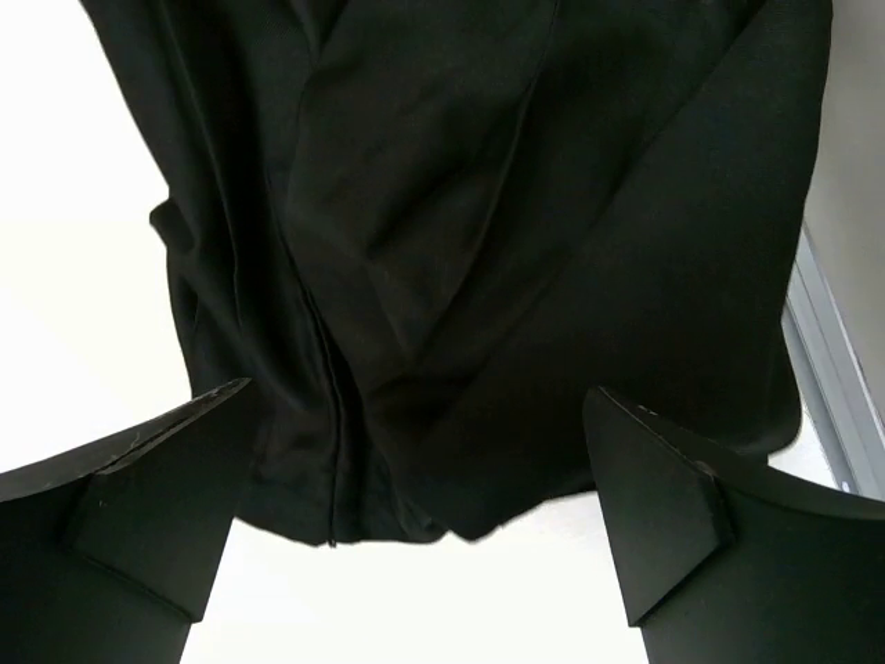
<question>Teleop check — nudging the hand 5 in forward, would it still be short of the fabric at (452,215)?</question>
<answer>no</answer>
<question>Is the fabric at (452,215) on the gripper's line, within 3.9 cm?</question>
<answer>yes</answer>
